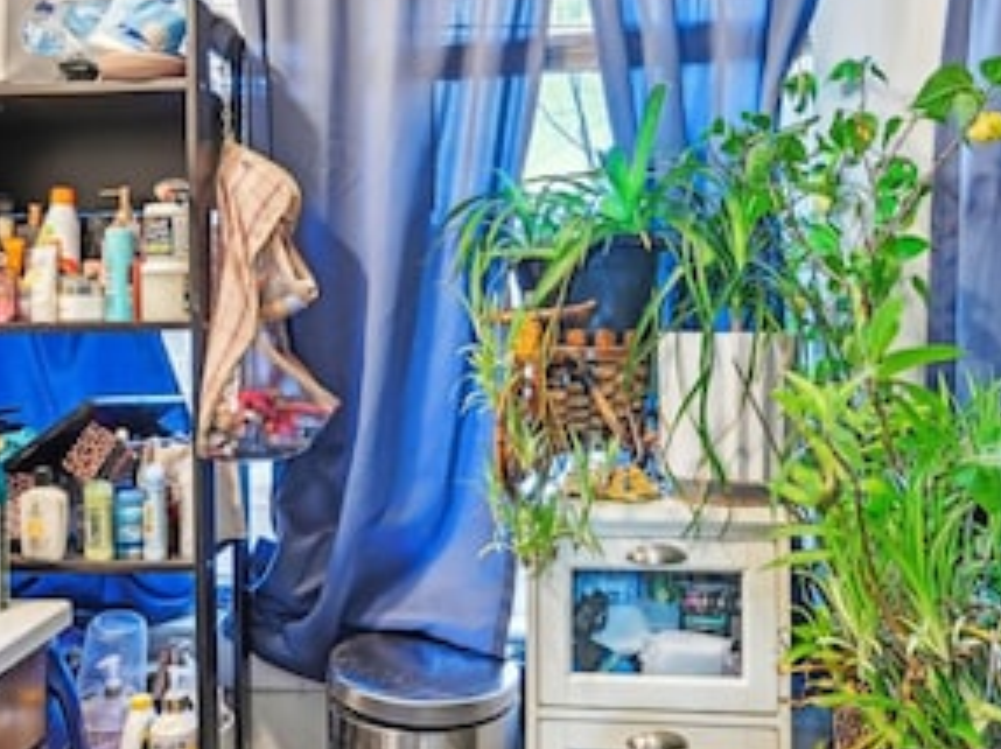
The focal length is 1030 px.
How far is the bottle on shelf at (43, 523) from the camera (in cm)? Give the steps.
Endpoints: (43, 484), (43, 562)
Physical size ≈ 12.2 cm
Size in the image = 562 − 484 = 78 px
Distance from the camera = focal length × physical size ÷ size in the image = 1030 × 12.2 ÷ 78 = 161.1 cm
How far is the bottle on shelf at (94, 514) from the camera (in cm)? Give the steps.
Endpoints: (96, 478), (97, 562)
Physical size ≈ 13.1 cm
Size in the image = √((97 − 96)² + (562 − 478)²) = 84 px
Distance from the camera = focal length × physical size ÷ size in the image = 1030 × 13.1 ÷ 84 = 160.6 cm
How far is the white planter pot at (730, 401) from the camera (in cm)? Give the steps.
Endpoints: (725, 331), (726, 489)
Physical size ≈ 22.8 cm
Size in the image = √((726 − 725)² + (489 − 331)²) = 158 px
Distance from the camera = focal length × physical size ÷ size in the image = 1030 × 22.8 ÷ 158 = 148.6 cm
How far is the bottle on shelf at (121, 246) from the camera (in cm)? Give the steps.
Endpoints: (119, 187), (118, 322)
Physical size ≈ 21.2 cm
Size in the image = √((119 − 118)² + (322 − 187)²) = 135 px
Distance from the camera = focal length × physical size ÷ size in the image = 1030 × 21.2 ÷ 135 = 161.7 cm
